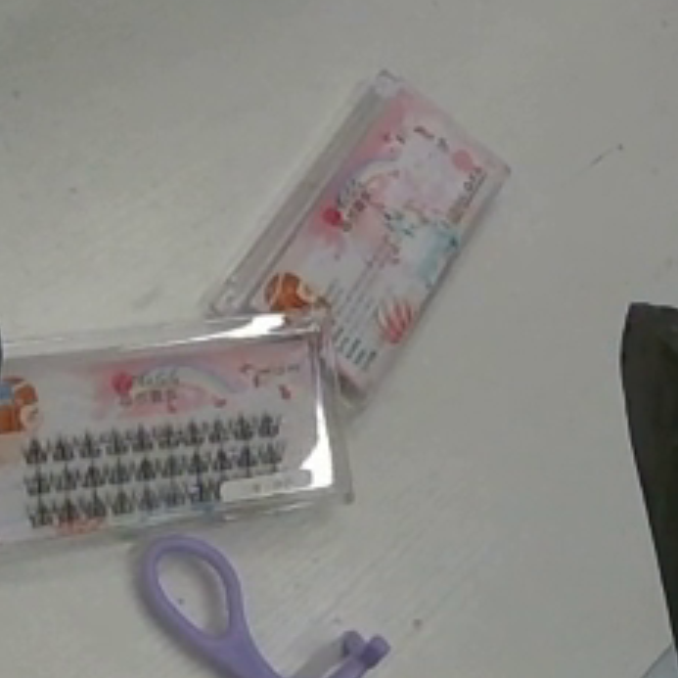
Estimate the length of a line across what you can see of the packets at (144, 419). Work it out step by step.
Physical size ≈ 5.6 cm
Edges: (132, 345), (162, 524)
Apparent size = √((162 - 132)² + (524 - 345)²) = 181 px
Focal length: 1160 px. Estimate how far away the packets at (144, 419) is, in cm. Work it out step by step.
Depth = focal length × physical size / apparent size = 1160 × 5.6 / 181 = 35.9 cm
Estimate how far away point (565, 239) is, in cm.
45.8
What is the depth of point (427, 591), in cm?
38.6
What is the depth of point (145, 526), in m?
0.35
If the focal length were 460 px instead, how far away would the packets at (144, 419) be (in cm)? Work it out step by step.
Depth = focal length × physical size / apparent size = 460 × 5.6 / 181 = 14.2 cm
